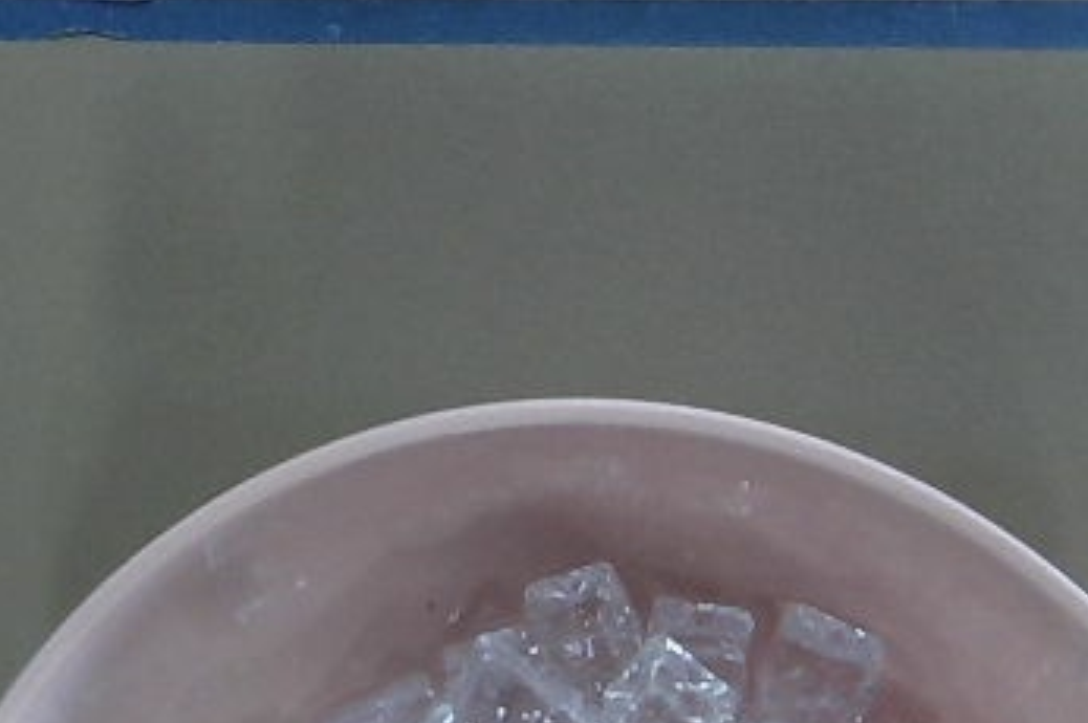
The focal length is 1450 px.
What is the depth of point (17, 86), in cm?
32.1
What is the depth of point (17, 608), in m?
0.314
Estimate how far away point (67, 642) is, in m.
0.212
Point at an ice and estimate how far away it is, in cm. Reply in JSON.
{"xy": [712, 630], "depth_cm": 26.8}
